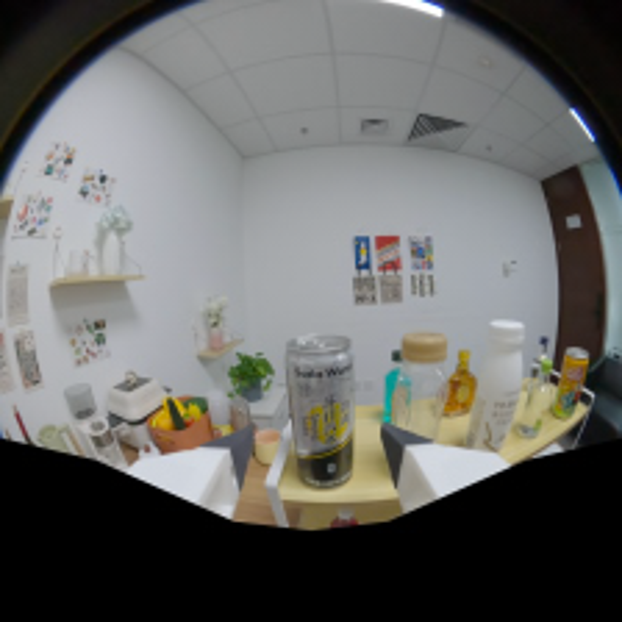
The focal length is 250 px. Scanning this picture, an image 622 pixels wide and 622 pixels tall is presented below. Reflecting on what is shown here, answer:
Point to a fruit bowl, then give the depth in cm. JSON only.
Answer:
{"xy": [173, 420], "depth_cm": 53.6}

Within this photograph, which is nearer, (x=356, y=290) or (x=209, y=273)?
(x=209, y=273)

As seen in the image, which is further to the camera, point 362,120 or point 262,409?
point 362,120

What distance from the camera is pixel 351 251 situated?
192.8cm

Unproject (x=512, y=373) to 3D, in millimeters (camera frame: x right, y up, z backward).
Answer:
(181, -55, -155)

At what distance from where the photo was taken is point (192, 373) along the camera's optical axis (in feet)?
4.028

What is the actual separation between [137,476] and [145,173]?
1232 mm

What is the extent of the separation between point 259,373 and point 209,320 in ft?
1.435

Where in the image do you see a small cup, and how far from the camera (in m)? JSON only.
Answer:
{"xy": [267, 445], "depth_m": 0.608}

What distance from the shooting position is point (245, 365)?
1.394 meters

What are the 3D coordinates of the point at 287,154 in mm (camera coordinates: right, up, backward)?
(-222, 1481, -1906)

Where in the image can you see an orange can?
(570, 381)

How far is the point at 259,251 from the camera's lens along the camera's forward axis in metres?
2.027

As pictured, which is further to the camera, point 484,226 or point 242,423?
point 484,226

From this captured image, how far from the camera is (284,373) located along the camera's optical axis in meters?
2.125

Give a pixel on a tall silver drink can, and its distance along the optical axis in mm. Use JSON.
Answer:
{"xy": [320, 409], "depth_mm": 170}

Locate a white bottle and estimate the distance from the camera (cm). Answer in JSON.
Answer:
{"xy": [503, 373], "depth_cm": 15.9}

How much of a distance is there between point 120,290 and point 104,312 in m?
0.128

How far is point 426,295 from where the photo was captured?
1.880m

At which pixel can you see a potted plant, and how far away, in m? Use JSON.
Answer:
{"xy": [251, 373], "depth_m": 1.364}

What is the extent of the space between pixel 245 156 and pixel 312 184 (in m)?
0.742

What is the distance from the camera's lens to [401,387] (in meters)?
0.183

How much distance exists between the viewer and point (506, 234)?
1.703 m
